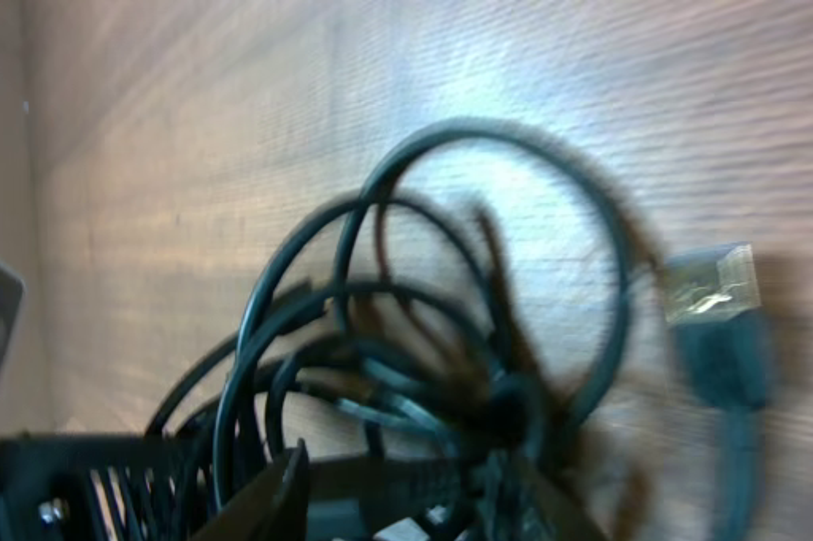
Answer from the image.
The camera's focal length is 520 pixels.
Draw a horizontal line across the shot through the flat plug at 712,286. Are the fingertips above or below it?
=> Below.
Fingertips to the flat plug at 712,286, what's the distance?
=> About 75 mm.
